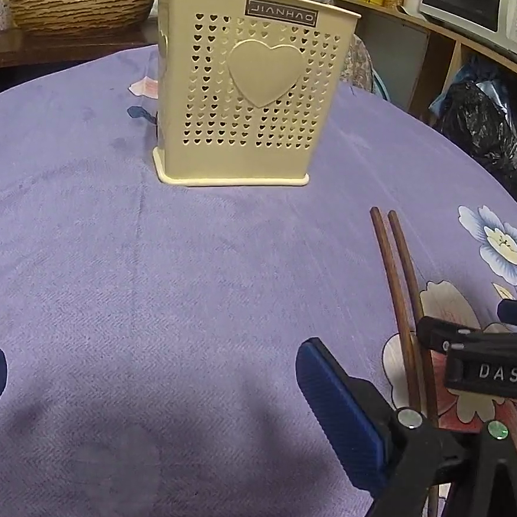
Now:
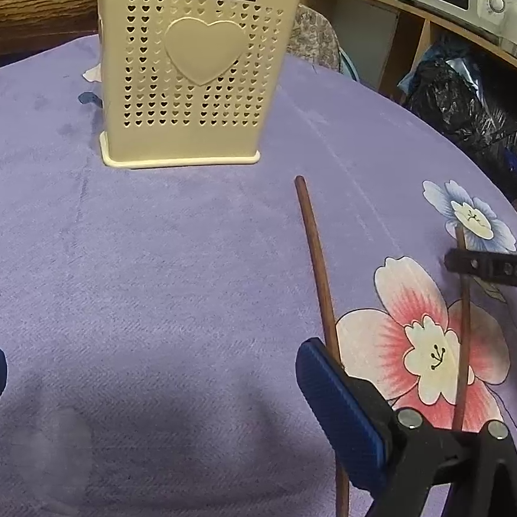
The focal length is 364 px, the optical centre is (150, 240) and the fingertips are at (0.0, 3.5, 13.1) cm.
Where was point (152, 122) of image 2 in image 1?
[210, 141]
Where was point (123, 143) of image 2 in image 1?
[180, 161]
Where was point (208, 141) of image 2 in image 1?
[262, 162]
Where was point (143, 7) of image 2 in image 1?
[210, 27]
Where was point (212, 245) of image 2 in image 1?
[269, 266]
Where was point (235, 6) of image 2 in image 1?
[296, 31]
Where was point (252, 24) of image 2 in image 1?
[310, 49]
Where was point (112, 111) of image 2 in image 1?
[172, 129]
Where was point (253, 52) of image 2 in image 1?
[310, 77]
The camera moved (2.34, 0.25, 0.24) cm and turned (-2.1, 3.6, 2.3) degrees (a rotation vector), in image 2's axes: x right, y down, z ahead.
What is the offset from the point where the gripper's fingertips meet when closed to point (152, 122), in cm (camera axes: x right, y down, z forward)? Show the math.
Same point in image 1: (210, 141)
Lens distortion: too large to triangulate
Estimated depth: about 25.7 cm
Right of the camera: about 0.1 cm
Down from the camera: about -8.6 cm
From the fingertips = (right, down, depth) - fingertips = (0.1, -8.6, 25.7) - (0.0, 3.5, 13.1) = (0.1, -12.1, 12.6) cm
Between the fingers? no
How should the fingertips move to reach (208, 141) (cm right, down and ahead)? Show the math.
Same point in image 1: (262, 162)
Lens distortion: too large to triangulate
Estimated depth: about 27.4 cm
Right of the camera: about 4.5 cm
Down from the camera: about -7.7 cm
From the fingertips = (right, down, depth) - fingertips = (4.5, -7.7, 27.4) - (0.0, 3.5, 13.1) = (4.5, -11.2, 14.3) cm
Between the fingers? no
